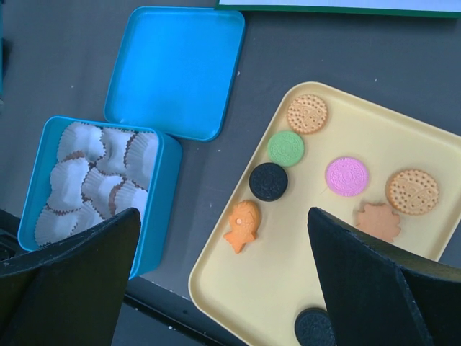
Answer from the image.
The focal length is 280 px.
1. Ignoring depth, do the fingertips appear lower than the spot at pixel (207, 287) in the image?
Nope.
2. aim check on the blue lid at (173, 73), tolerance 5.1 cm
nope
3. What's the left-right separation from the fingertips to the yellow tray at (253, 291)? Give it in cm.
That's 3.2 cm right.
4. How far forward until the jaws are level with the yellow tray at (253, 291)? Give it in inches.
Roughly 1.1 in ahead of the tips.
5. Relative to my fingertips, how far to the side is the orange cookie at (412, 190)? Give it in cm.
19.6 cm right.
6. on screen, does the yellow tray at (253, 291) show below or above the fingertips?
The yellow tray at (253, 291) appears below the fingertips in the picture.
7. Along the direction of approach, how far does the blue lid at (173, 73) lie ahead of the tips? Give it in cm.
28.9 cm in the pointing direction.
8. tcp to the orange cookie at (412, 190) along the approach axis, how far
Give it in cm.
Roughly 9.6 cm ahead of the tips.
